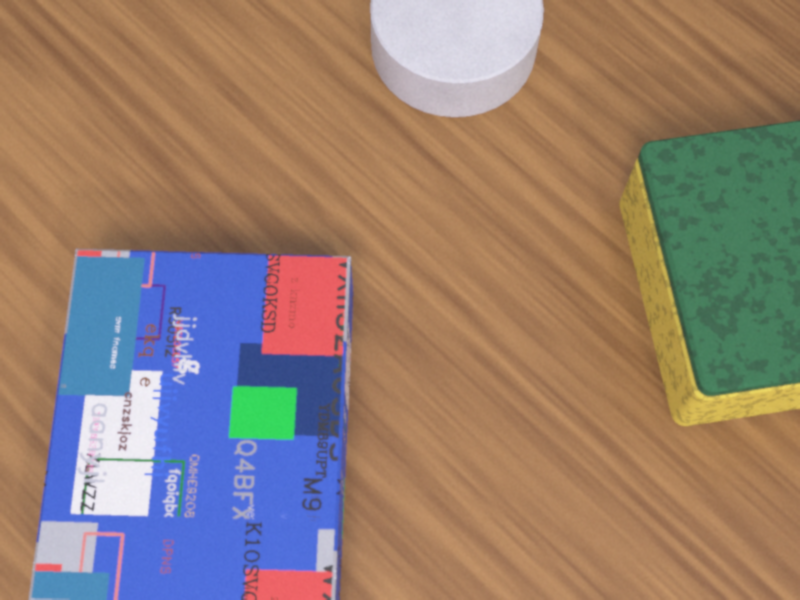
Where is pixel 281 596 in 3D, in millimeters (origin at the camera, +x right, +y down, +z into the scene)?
(-28, 70, 284)

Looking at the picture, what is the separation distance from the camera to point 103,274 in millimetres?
313

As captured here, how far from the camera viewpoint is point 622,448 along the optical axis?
1.072ft

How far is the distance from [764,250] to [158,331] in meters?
0.157

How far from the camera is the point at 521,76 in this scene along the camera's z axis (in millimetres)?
358

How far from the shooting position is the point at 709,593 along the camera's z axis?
31.3 cm

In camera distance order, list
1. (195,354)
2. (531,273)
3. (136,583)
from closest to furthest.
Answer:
(136,583) < (195,354) < (531,273)

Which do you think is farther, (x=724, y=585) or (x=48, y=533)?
(x=724, y=585)

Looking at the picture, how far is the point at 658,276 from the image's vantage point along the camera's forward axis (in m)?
0.321

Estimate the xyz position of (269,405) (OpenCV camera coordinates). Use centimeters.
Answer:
(-3.3, 2.6, 30.1)

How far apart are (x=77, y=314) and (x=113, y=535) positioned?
58 millimetres

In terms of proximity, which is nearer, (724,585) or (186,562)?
(186,562)

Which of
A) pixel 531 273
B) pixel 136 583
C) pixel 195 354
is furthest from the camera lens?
pixel 531 273

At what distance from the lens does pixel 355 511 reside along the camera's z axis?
32.0 centimetres

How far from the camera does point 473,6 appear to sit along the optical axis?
0.353 metres

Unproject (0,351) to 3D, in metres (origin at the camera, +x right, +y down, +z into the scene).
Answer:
(-0.111, 0.014, 0.335)

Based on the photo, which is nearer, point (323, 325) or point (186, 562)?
point (186, 562)

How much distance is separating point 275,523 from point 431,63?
0.456ft

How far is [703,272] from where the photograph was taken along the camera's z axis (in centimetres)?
30.8

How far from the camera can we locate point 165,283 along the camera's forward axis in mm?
313

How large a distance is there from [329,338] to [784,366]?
0.373 ft

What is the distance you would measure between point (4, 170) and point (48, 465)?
10.4cm

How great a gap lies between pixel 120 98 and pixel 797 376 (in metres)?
0.210
